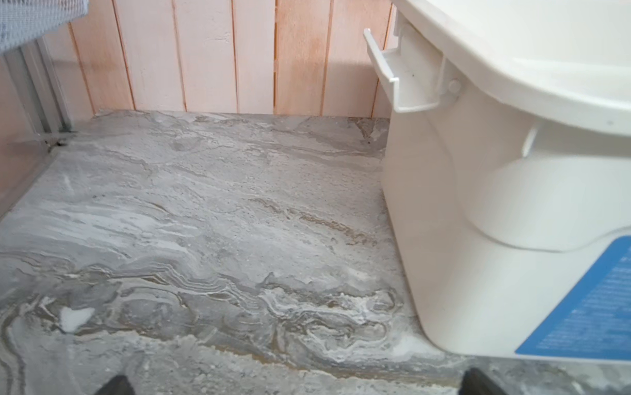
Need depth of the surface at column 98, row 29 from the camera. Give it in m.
Roughly 0.40 m from the viewpoint.

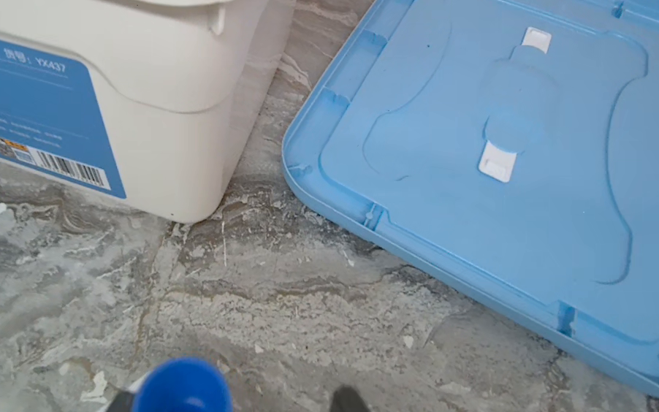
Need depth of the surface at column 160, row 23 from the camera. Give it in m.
Roughly 0.15 m from the viewpoint.

